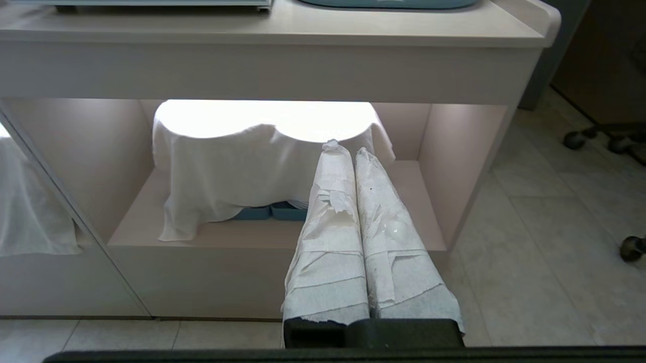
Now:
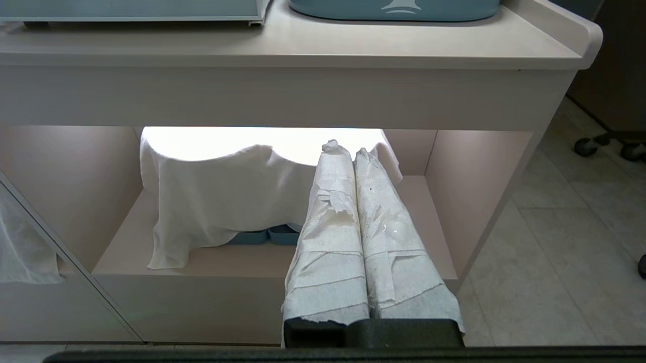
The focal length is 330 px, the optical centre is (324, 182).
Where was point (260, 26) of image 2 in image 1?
[267, 11]
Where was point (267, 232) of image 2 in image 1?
[270, 208]
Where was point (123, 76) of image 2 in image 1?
[149, 52]
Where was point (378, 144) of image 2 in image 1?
[372, 124]
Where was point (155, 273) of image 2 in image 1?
[166, 244]
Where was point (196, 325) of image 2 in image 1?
[202, 299]
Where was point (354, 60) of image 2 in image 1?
[348, 38]
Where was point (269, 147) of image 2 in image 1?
[273, 126]
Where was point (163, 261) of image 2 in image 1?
[173, 234]
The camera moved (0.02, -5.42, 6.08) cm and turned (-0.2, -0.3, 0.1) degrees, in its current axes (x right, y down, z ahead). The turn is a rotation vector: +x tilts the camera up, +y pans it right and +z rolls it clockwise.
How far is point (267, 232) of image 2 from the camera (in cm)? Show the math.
Match in image 1: (270, 208)
Lens distortion: small
Without the rotation = (270, 208) rotated by (0.2, 0.3, -0.1) degrees = (272, 207)
Parallax in y = 207 - 232 = -25 px
Pixels from centre = 207 - 182 = 25 px
Depth = (focal length * move down - pixels from centre * move ahead) / parallax = (330 * (-5.42) - 25 * 6.08) / (-25) = (-1788.6 - 152) / (-25) = -1940.6 / (-25) = 77.6 cm
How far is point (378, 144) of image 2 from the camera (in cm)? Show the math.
Match in image 1: (372, 124)
Lens distortion: small
Without the rotation = (372, 124) rotated by (0.2, 0.3, -0.1) degrees = (374, 123)
Parallax in y = 123 - 144 = -21 px
Pixels from centre = 123 - 182 = -59 px
Depth = (focal length * move down - pixels from centre * move ahead) / parallax = (330 * (-5.42) - (-59) * 6.08) / (-21) = (-1788.6 - (-358.72)) / (-21) = -1429.88 / (-21) = 68.1 cm
